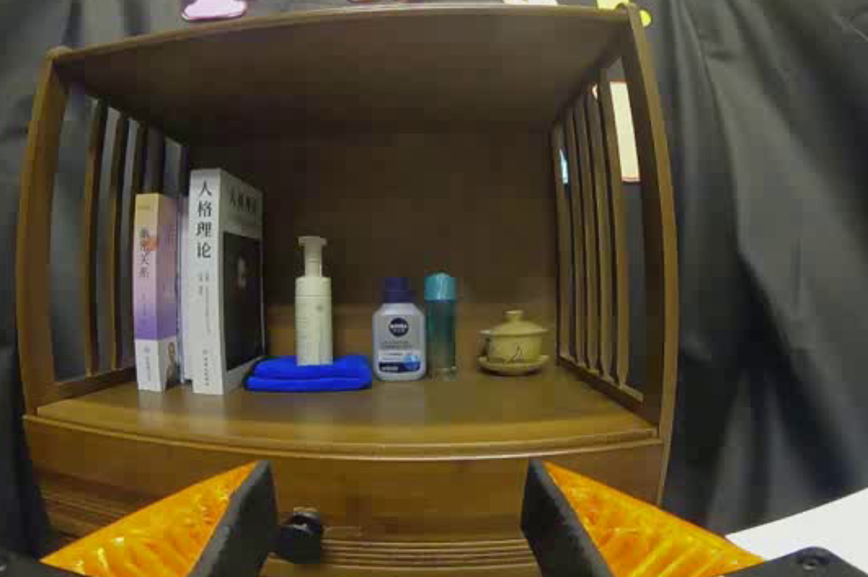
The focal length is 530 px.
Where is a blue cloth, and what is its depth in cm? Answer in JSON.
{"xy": [312, 374], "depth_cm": 57.1}
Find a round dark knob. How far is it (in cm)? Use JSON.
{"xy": [299, 537], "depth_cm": 33.2}
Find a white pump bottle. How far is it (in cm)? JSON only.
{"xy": [315, 299], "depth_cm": 63.7}
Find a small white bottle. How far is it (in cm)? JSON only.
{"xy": [398, 331], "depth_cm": 62.7}
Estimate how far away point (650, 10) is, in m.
1.482
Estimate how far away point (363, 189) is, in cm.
75.5
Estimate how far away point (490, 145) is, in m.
0.755
